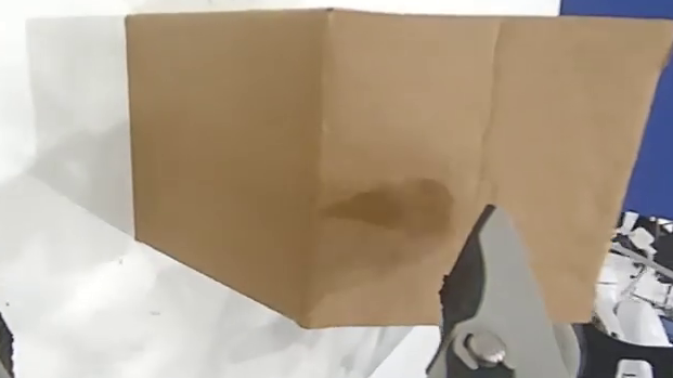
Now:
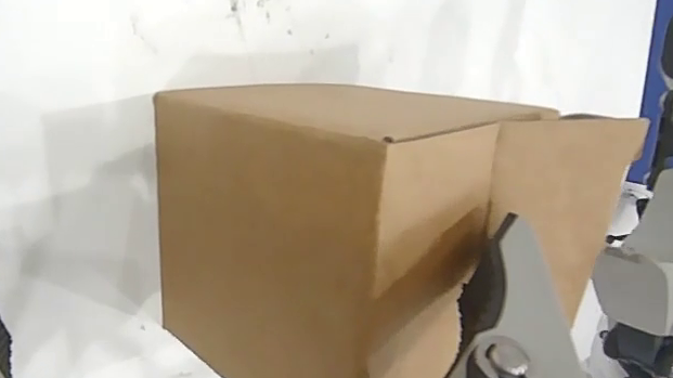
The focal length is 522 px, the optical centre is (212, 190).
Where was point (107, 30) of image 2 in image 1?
out of view
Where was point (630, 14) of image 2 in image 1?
hidden
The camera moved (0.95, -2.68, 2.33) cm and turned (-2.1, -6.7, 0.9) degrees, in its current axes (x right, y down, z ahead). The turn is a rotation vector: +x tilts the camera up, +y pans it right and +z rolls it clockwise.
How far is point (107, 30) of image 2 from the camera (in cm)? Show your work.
Same point in image 1: out of view, so can't triangulate
Depth by eye ≈ 13.7 cm
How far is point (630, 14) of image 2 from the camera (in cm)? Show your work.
Same point in image 1: hidden, so can't triangulate
Depth by eye ≈ 35.8 cm
